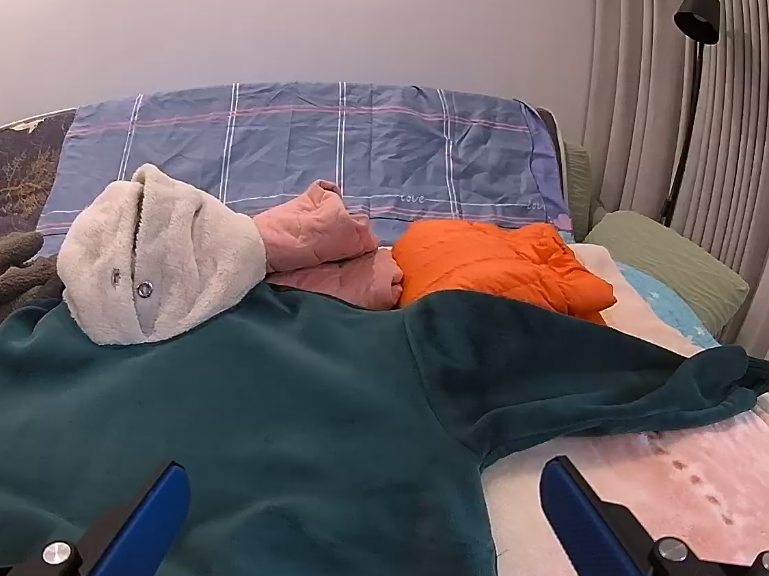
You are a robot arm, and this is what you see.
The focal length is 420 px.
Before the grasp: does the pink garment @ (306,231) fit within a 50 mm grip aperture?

no

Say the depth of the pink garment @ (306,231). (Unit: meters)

0.423

